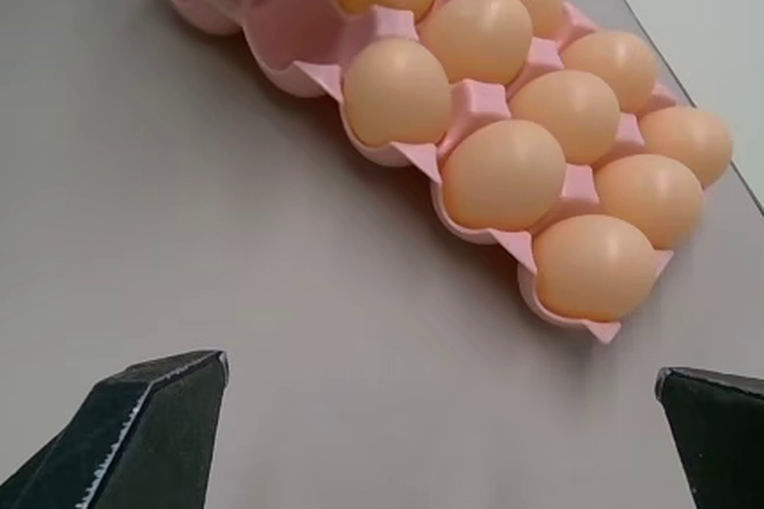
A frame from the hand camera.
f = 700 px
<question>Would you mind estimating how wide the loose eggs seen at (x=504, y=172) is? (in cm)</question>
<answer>4.3 centimetres</answer>
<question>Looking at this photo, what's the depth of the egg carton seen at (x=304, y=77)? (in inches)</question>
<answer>9.6 inches</answer>
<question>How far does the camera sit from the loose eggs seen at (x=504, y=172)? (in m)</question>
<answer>0.239 metres</answer>
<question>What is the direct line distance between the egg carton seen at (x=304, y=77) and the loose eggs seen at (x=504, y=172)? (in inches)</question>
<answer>3.1 inches</answer>
